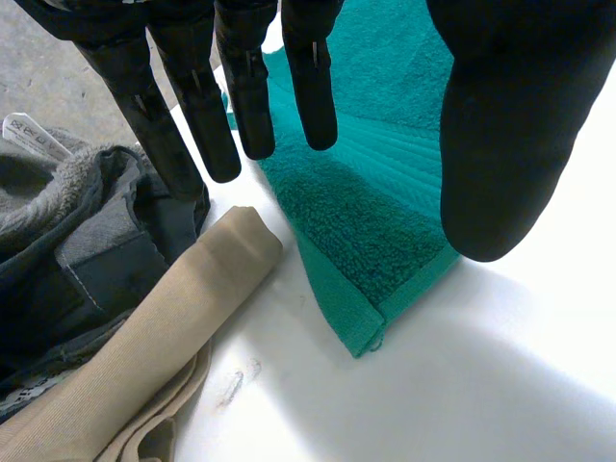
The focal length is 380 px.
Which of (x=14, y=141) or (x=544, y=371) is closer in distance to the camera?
(x=544, y=371)

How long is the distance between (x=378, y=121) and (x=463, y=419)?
0.547ft

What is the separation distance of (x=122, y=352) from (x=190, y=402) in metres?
0.040

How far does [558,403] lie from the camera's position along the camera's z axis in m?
0.101

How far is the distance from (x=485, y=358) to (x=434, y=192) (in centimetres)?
7.5

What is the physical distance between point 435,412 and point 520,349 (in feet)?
0.104

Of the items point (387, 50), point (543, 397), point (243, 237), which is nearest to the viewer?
point (543, 397)

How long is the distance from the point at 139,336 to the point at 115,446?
0.131 ft

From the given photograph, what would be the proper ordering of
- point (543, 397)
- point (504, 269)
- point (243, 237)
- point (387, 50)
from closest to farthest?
point (543, 397) < point (504, 269) < point (243, 237) < point (387, 50)

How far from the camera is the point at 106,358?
0.461ft

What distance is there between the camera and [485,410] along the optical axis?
4.26 inches

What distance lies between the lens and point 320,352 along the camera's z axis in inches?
5.81

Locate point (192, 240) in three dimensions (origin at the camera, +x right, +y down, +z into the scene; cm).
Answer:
(-6.8, 0.3, 22.2)

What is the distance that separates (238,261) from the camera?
0.582 feet

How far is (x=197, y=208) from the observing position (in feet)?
0.845

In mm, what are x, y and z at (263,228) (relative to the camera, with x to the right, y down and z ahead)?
(-23, -3, 190)

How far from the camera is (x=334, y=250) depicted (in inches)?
6.51

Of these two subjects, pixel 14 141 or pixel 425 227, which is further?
pixel 14 141

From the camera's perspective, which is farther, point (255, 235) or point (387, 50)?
point (387, 50)

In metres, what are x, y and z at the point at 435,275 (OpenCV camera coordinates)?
(0.046, 0.015, 0.137)

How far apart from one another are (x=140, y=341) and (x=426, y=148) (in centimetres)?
15.5

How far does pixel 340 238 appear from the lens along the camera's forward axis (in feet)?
0.549

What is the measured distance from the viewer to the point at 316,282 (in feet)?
0.536
